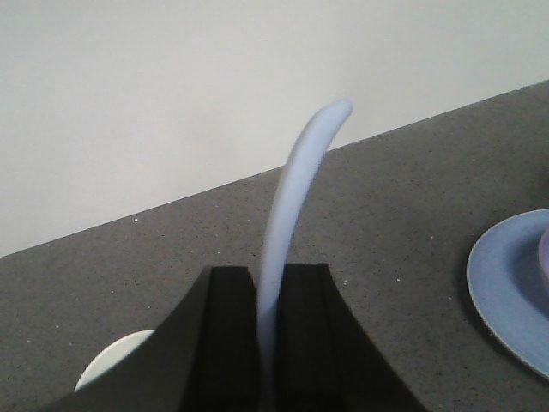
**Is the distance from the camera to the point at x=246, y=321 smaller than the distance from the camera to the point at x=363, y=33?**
Yes.

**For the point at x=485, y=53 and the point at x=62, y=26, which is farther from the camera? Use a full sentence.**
In terms of distance to the camera, between the point at x=485, y=53 and the point at x=62, y=26 the larger belongs to the point at x=485, y=53.

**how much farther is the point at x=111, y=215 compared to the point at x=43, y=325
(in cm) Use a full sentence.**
The point at x=111, y=215 is more remote from the camera than the point at x=43, y=325 by 15 centimetres.

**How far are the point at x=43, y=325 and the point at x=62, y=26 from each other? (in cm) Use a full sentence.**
The real-world distance between the point at x=43, y=325 and the point at x=62, y=26 is approximately 38 centimetres.

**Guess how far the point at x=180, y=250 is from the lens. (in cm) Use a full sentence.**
The z-distance from the camera to the point at x=180, y=250 is 60 centimetres.

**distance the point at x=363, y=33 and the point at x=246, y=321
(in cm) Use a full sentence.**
The estimated distance from the point at x=246, y=321 to the point at x=363, y=33 is 61 centimetres.

